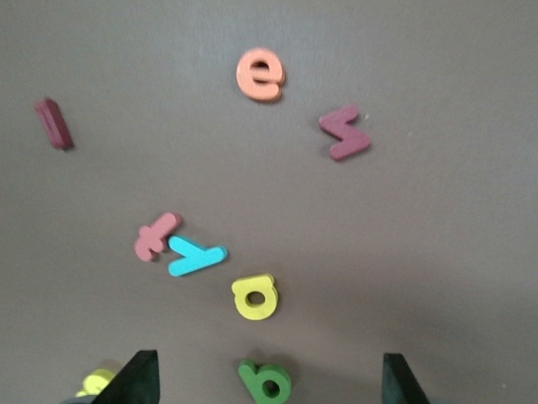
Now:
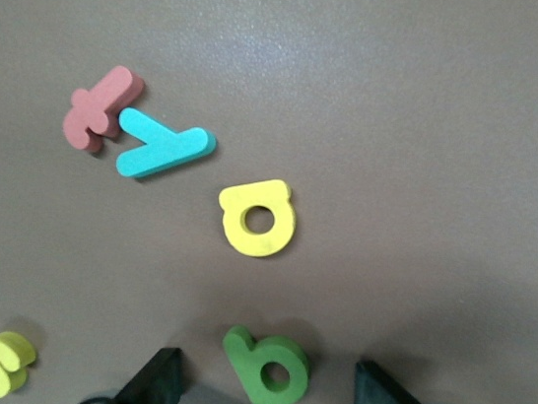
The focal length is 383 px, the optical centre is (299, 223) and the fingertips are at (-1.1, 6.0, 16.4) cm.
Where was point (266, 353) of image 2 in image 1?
[264, 375]
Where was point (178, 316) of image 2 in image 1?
[210, 356]
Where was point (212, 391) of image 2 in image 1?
[232, 399]
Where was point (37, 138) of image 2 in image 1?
[119, 254]
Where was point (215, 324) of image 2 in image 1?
[233, 360]
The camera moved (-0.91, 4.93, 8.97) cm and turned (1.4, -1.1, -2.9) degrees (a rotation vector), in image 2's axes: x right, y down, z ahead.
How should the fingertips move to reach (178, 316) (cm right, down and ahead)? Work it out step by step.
Same point in image 1: (210, 356)
Lens distortion: small
Without the rotation = (210, 356) rotated by (-1.4, 1.1, 2.9) degrees = (210, 361)
Shift in y = 361 - 316 = 45 px
Pixels from centre = 361 - 223 = 138 px
Depth = (focal length * move down - pixels from centre * move ahead) / shift = (383 * 4.93 - 138 * 8.97) / 45 = (1888.19 - 1237.86) / 45 = 650.33 / 45 = 14.5 cm
Right of the camera = (x - centre x) * depth / focal length = (178 - 299) * 14.5 / 383 = -4.6 cm
Down from the camera = (y - centre y) * depth / focal length = (316 - 223) * 14.5 / 383 = 3.5 cm
Offset = (right, down, depth) - fingertips = (-4.6, 3.5, 14.5) - (-1.1, 6.0, 16.4) = (-3.5, -2.5, -1.9) cm
Between the fingers? no
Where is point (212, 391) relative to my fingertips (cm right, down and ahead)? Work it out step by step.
Same point in image 1: (232, 399)
Lens distortion: small
Without the rotation = (232, 399) rotated by (-1.4, 1.1, 2.9) degrees = (230, 406)
Shift in x = 230 - 212 = 18 px
Pixels from centre = 230 - 299 = -69 px
Depth = (focal length * move right - pixels from centre * move ahead) / shift = (383 * (-0.91) - (-69) * 8.97) / 18 = (-348.53 - (-618.93)) / 18 = 270.4 / 18 = 15.0 cm
Right of the camera = (x - centre x) * depth / focal length = (212 - 299) * 15.0 / 383 = -3.4 cm
Down from the camera = (y - centre y) * depth / focal length = (391 - 223) * 15.0 / 383 = 6.6 cm
Offset = (right, down, depth) - fingertips = (-3.4, 6.6, 15.0) - (-1.1, 6.0, 16.4) = (-2.3, 0.6, -1.4) cm
Between the fingers? maybe
